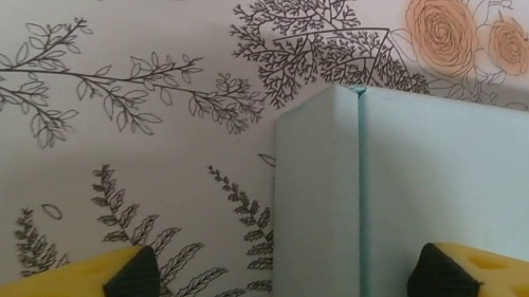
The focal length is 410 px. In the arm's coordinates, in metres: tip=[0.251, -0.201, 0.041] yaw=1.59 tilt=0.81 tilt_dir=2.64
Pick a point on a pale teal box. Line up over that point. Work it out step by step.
Pale teal box: at (385, 171)
Going straight down, the gripper lands at: (246, 253)
Error right in the image ≈ 0.019 m
Error up in the image ≈ 0.021 m
Image right, in the arm's axes = (cos(yaw), sin(yaw)) = (cos(1.59), sin(1.59)) = (-0.019, 1.000)
Image up, in the arm's axes = (-sin(yaw), cos(yaw)) = (-1.000, -0.019)
Move = error right × image right + error up × image up = 0.019 × (-0.019, 1.000) + 0.021 × (-1.000, -0.019) = (-0.021, 0.019) m
Goal = tip + move = (0.251, -0.201) + (-0.021, 0.019) = (0.230, -0.182) m
Length of the move = √((-0.021)² + 0.019²) = 0.028 m
Lined up before the move (within 0.02 m)? 0.028 ≥ 0.02, so no
